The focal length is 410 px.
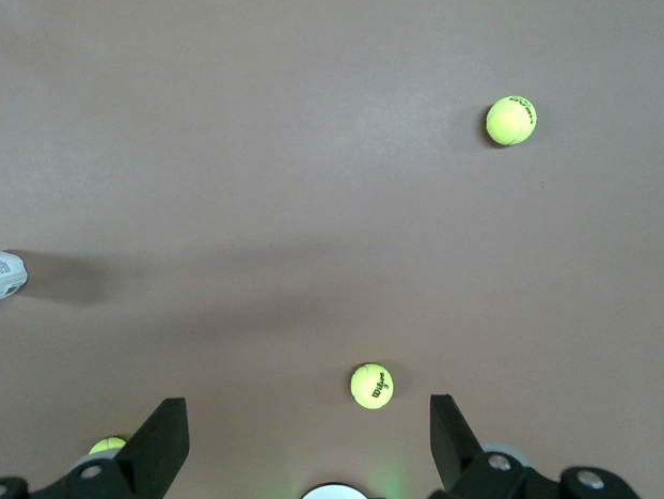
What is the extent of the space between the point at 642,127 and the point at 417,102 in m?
0.341

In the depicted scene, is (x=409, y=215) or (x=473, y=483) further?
(x=409, y=215)

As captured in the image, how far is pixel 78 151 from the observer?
0.634 m

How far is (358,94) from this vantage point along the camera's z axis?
61.2 centimetres

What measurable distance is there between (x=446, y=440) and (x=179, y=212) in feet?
1.971

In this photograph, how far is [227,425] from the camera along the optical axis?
71.4 centimetres

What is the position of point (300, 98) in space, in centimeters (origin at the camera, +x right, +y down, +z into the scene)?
(-4.7, -22.4, 61.4)

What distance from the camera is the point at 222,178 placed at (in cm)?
63.8

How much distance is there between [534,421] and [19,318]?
0.886m

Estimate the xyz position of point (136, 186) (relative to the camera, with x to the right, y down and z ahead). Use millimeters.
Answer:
(-304, -98, 642)

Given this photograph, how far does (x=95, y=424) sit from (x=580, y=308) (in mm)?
846

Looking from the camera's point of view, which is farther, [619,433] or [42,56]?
[619,433]

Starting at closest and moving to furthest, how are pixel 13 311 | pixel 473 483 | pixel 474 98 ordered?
pixel 473 483 < pixel 474 98 < pixel 13 311

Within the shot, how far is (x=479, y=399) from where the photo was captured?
2.282 ft

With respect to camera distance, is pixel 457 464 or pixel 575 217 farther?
pixel 575 217

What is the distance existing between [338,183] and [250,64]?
0.216 metres

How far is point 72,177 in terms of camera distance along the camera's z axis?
0.641 m

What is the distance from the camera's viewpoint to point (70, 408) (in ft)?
2.337

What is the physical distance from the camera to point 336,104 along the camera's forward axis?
615 millimetres

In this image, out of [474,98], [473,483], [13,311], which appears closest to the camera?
[473,483]

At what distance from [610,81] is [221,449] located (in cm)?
86.0

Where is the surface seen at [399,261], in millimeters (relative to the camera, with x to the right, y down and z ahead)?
(108, 19, 656)

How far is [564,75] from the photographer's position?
1.971ft
